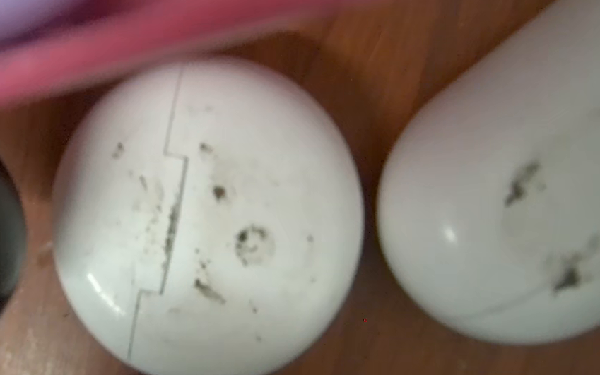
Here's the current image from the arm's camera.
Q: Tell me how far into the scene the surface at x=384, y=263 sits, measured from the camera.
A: about 0.093 meters
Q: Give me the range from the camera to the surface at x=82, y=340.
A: about 0.084 meters
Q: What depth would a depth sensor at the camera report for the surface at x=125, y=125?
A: about 0.067 meters
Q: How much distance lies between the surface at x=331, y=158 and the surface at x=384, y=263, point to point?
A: about 0.030 meters
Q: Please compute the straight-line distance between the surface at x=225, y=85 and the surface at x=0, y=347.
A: about 0.066 meters
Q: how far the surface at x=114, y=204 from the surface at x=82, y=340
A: about 0.035 meters
